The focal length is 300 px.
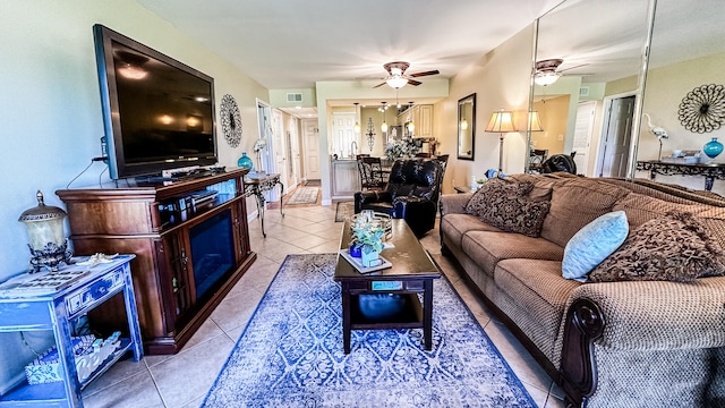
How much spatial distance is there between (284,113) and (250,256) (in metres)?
5.49

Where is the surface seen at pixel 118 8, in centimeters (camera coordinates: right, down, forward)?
(-194, -155, 241)

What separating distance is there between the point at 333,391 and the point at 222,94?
13.5 ft

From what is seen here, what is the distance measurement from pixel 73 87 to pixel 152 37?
1.19 metres

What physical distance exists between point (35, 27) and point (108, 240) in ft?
4.16

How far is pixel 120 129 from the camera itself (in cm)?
176

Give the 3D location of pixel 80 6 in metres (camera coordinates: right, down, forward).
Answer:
(-1.90, -1.33, 2.05)

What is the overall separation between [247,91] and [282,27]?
2.39m

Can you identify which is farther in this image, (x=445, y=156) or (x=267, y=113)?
(x=267, y=113)

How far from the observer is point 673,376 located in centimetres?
129

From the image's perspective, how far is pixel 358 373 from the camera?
5.54 ft

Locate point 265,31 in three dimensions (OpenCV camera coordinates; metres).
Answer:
(-1.04, -1.86, 3.27)

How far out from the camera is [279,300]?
2.51m

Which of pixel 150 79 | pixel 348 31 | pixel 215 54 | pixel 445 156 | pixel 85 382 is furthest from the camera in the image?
pixel 445 156

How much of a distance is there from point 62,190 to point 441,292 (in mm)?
2648

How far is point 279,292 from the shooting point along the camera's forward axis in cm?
265

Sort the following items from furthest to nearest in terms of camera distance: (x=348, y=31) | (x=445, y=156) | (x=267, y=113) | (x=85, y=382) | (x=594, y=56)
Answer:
1. (x=267, y=113)
2. (x=445, y=156)
3. (x=348, y=31)
4. (x=594, y=56)
5. (x=85, y=382)

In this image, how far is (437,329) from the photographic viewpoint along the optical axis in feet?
6.79

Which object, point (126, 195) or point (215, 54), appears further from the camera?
point (215, 54)

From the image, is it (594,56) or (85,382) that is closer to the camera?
(85,382)

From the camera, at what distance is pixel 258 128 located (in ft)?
19.3

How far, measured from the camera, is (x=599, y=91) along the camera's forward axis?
2.54 meters

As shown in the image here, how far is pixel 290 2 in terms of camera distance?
263 centimetres
